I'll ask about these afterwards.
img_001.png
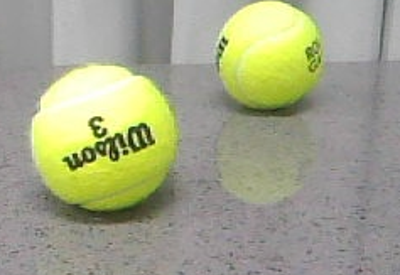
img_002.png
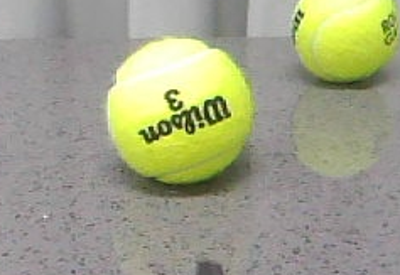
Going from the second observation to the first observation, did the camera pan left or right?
right

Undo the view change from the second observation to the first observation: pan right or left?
left

